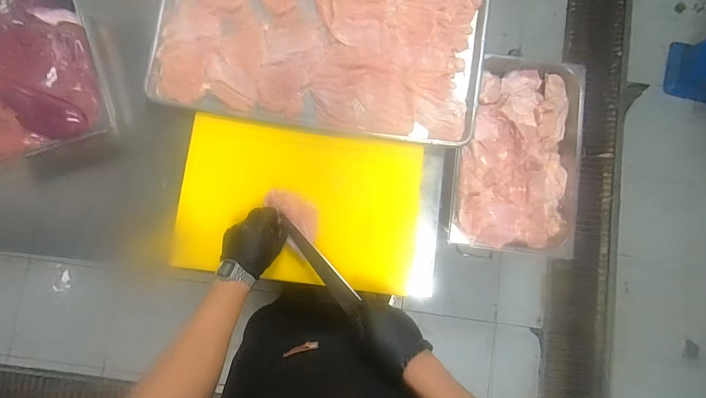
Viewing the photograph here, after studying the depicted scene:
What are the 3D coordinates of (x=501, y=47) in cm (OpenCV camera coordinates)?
(71.3, -73.0, 159.6)

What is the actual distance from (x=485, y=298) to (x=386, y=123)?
1075 millimetres

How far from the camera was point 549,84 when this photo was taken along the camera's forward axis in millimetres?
907

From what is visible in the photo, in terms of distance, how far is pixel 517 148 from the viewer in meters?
0.888

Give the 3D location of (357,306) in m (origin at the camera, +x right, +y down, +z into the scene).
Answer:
(0.007, 0.175, 0.543)

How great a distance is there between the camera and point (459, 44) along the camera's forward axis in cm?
69.7

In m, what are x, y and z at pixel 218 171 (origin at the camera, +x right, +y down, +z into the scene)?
(-0.264, -0.054, 0.650)

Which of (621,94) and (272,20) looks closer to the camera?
(272,20)

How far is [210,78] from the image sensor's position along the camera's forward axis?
2.206ft

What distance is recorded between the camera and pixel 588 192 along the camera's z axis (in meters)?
1.562

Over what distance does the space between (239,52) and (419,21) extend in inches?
14.71

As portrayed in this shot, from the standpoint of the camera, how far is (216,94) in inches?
26.38

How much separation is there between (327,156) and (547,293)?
4.225 feet

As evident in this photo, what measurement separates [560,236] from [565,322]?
966 millimetres

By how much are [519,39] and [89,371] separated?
2.423m

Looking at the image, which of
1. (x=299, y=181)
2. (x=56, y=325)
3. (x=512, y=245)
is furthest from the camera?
(x=56, y=325)

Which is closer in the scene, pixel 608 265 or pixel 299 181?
pixel 299 181

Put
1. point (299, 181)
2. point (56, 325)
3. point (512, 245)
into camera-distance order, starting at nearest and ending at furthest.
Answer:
point (299, 181)
point (512, 245)
point (56, 325)

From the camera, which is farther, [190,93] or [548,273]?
[548,273]

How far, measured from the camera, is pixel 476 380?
53.97 inches

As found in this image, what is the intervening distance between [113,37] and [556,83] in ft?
3.533

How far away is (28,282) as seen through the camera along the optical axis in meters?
1.423

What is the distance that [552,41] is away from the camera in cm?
155.0
